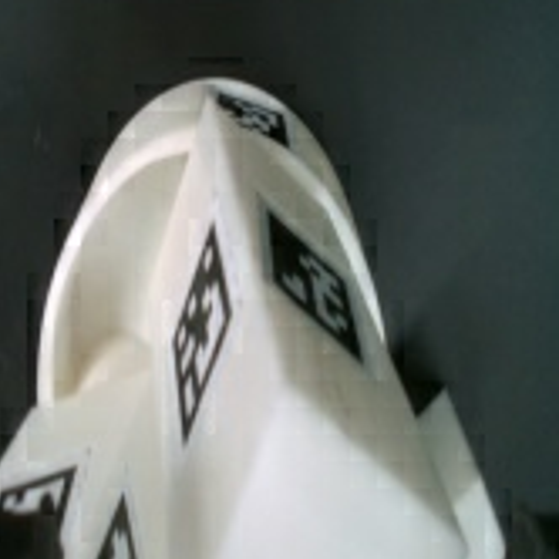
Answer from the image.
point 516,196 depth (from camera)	7 in
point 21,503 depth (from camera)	5 in
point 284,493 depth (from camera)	3 in
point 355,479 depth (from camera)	3 in
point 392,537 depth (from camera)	3 in
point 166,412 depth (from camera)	4 in
